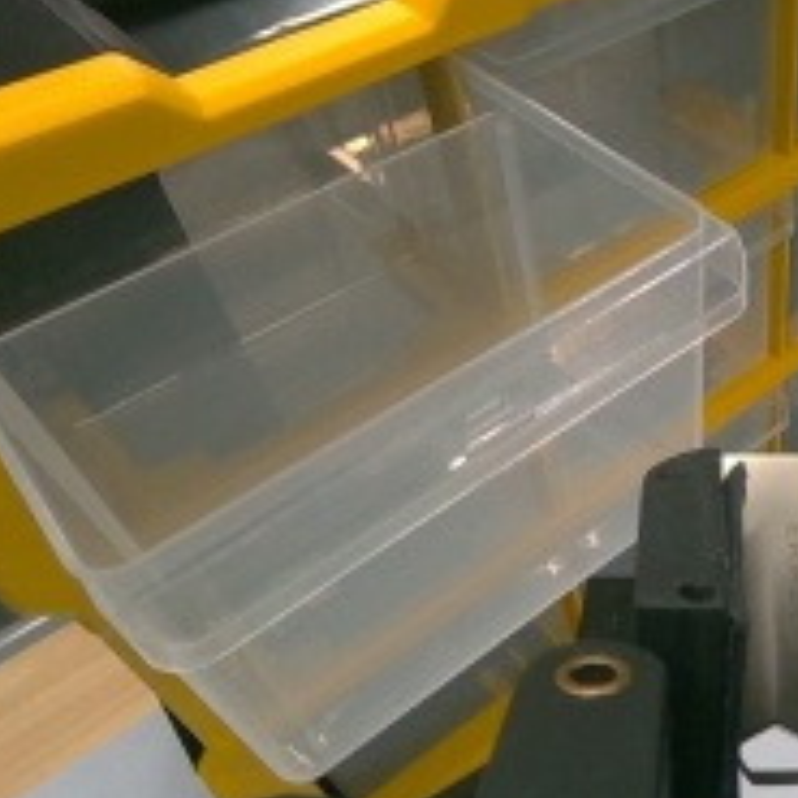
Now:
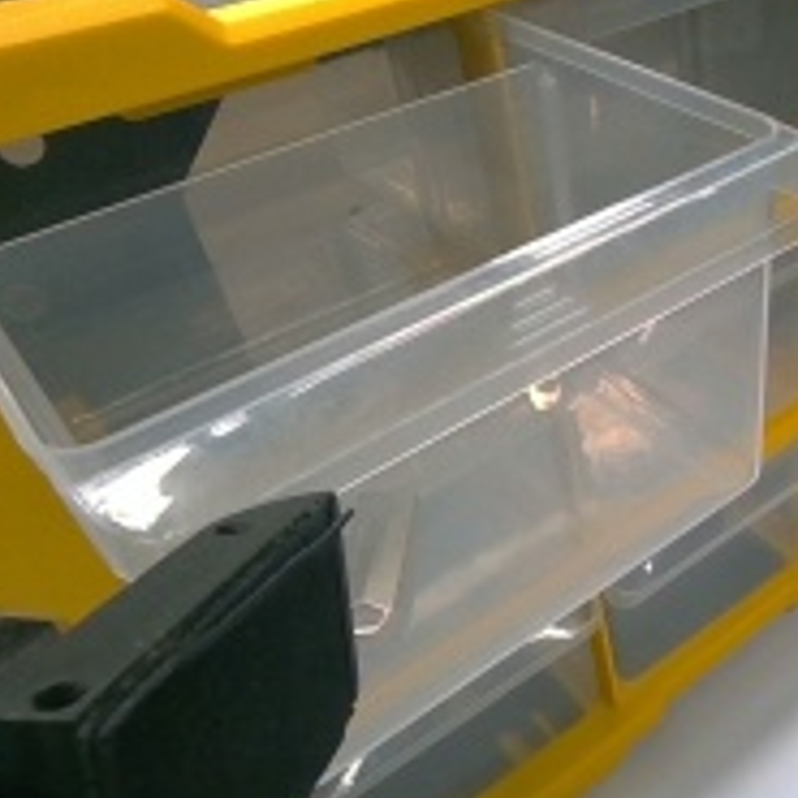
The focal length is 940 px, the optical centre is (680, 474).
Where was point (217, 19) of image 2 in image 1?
[193, 93]
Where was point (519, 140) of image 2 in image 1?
[480, 183]
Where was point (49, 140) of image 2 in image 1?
[45, 207]
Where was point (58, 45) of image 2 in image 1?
[51, 137]
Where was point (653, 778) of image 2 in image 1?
hidden
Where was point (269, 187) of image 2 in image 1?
[250, 252]
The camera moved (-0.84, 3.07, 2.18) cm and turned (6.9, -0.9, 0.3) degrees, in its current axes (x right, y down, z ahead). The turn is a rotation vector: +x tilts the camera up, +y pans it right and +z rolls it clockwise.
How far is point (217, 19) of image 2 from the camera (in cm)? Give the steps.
In image 1: (193, 93)
Lens distortion: small
Corrected for the turn = (193, 93) rotated by (-6.9, 0.9, -0.3) degrees = (229, 224)
Shift in y = 224 − 19 = 205 px
Pixels from centre = 224 − 474 = -250 px
Depth = (focal length × move down − pixels from centre × move ahead) / shift = (940 × 3.07 − (-250) × 2.18) / 205 = (2885.8 − (-545)) / 205 = 3430.8 / 205 = 16.7 cm
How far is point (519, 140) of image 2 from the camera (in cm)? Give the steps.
In image 1: (480, 183)
Lens distortion: small
Corrected for the turn = (480, 183) rotated by (-6.9, 0.9, -0.3) degrees = (500, 305)
Shift in y = 305 − 140 = 165 px
Pixels from centre = 305 − 474 = -169 px
Depth = (focal length × move down − pixels from centre × move ahead) / shift = (940 × 3.07 − (-169) × 2.18) / 165 = (2885.8 − (-368.42)) / 165 = 3254.22 / 165 = 19.7 cm
